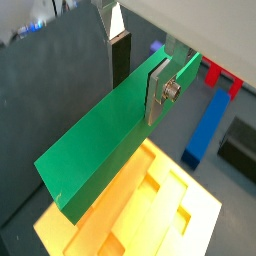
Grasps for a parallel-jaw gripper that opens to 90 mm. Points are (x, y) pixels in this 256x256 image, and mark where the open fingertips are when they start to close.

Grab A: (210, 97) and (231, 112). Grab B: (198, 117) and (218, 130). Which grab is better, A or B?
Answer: B

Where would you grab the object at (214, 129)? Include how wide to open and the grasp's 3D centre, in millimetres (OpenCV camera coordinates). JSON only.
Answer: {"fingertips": [[195, 120], [217, 136]], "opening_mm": 59, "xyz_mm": [212, -1, 407]}

